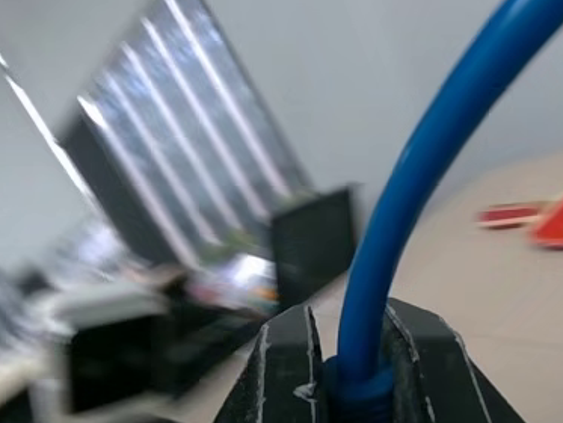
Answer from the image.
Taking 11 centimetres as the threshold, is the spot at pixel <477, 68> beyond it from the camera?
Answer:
Nope
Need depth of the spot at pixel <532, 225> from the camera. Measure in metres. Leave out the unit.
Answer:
0.605
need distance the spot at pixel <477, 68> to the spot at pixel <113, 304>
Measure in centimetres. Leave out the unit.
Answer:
19.3
